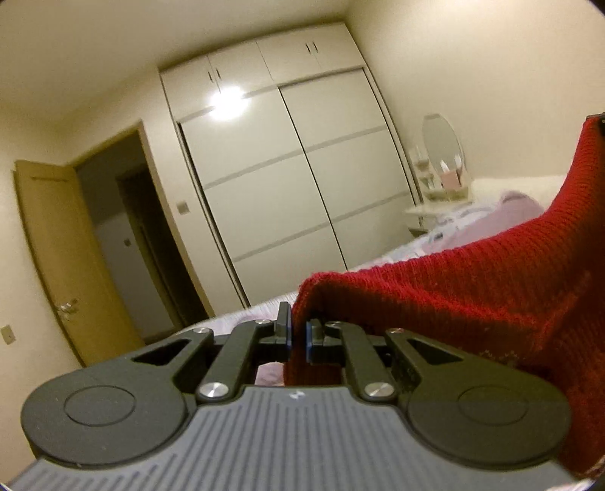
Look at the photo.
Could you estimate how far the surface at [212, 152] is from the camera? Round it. 7 ft.
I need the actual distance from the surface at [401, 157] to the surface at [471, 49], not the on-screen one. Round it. 4 ft.
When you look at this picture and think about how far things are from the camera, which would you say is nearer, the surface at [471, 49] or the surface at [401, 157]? The surface at [471, 49].
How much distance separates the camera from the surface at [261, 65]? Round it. 7 ft.
